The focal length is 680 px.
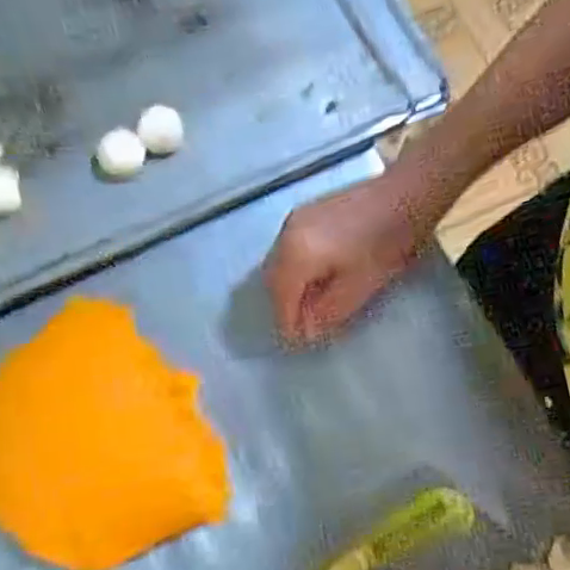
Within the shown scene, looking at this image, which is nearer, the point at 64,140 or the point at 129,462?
the point at 129,462

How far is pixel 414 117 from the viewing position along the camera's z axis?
1.901 feet

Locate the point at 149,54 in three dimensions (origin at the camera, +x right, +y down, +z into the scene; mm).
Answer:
(-118, -201, 589)

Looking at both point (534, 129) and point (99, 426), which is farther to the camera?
point (99, 426)

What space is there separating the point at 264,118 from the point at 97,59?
0.505 ft

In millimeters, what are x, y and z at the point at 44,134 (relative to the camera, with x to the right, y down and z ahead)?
(-199, -125, 559)

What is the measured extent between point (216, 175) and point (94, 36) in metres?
0.171

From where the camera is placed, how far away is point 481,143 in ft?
1.455

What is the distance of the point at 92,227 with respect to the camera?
0.537m

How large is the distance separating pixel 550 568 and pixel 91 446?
13.30 inches

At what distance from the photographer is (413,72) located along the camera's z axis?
0.576m

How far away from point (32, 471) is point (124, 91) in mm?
315

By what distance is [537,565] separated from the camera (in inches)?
18.82

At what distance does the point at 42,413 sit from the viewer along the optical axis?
1.620 ft

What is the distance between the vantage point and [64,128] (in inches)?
22.12

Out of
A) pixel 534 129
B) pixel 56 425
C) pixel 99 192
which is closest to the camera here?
pixel 534 129

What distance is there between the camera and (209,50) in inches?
23.49

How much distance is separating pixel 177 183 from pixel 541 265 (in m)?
0.303

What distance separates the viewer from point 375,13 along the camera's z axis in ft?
1.959

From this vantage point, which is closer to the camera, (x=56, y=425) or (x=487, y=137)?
(x=487, y=137)

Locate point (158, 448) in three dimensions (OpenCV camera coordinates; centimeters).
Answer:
(-9.5, 12.2, 50.5)

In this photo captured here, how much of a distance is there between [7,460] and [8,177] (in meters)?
0.220

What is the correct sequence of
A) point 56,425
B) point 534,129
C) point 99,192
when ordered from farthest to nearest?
1. point 99,192
2. point 56,425
3. point 534,129
